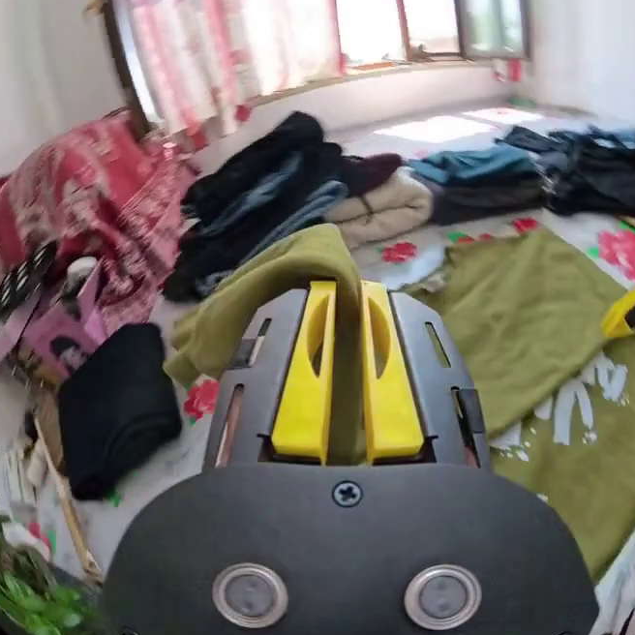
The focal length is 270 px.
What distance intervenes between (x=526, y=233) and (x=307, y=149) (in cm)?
48.4

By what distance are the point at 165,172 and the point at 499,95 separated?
2.394 meters

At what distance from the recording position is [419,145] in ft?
3.292

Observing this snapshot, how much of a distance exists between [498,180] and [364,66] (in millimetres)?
1480

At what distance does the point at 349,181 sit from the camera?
0.518 meters

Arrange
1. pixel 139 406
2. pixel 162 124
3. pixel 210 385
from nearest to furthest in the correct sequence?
pixel 139 406
pixel 210 385
pixel 162 124

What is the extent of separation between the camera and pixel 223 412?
7.4 cm

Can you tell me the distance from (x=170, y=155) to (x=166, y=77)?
448 mm

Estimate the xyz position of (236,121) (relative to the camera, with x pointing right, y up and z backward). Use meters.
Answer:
(-0.466, 1.017, -1.186)

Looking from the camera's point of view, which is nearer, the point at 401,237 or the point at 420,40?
the point at 401,237

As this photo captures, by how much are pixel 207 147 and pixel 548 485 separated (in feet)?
5.690

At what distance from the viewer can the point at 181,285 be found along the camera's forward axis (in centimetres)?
61.7

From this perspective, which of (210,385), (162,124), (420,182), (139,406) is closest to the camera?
(139,406)

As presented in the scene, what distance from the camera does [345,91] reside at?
1.207m

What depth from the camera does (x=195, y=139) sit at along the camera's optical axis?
117.3 centimetres

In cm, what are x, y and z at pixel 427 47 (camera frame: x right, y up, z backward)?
(71.7, 187.7, -119.0)

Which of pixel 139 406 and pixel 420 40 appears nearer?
pixel 139 406

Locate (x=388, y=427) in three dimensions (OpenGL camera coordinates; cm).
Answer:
(1.8, -2.9, -6.8)

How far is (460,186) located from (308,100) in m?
1.222

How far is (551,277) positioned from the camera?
0.368 m

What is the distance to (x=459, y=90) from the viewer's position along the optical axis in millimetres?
1287

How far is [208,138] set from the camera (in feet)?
3.919
